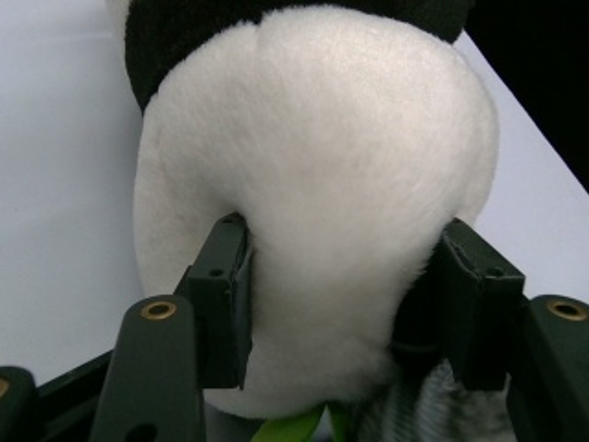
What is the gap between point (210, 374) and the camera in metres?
0.079

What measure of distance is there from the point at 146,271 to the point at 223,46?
7.4 centimetres

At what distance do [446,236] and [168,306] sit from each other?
0.200 feet

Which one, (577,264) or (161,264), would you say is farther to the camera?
(577,264)

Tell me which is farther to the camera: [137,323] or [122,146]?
[122,146]

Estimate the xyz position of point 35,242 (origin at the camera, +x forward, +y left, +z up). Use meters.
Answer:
(0.160, 0.103, -0.008)

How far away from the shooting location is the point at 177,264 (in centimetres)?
11.9

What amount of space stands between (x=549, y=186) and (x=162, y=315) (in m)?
0.451

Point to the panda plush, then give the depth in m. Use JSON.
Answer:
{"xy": [315, 183], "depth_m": 0.089}

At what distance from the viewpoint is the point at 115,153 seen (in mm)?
193

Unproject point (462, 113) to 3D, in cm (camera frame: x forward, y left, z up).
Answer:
(9.3, -4.0, 2.5)

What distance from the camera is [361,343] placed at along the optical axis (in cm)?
9.9

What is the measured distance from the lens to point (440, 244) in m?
0.090

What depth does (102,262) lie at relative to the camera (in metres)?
0.169

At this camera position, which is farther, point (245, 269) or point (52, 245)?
point (52, 245)

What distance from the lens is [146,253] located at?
126 mm

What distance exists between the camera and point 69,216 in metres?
0.170

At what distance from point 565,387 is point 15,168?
19.7 cm
